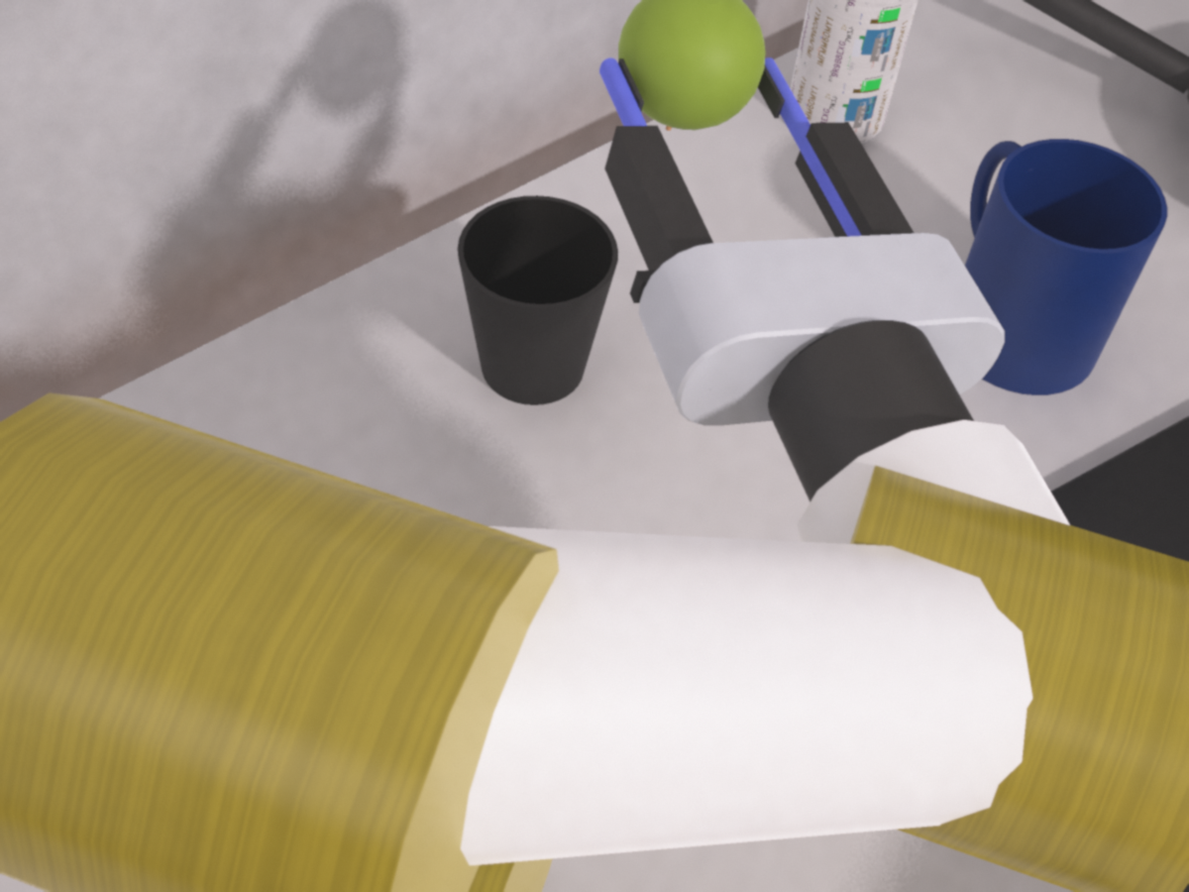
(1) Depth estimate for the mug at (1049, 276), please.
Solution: 77.2 centimeters
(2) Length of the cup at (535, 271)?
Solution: 11.0 centimeters
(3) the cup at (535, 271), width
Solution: 7.6 centimeters
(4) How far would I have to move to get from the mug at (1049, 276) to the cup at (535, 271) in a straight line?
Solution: 27.8 centimeters
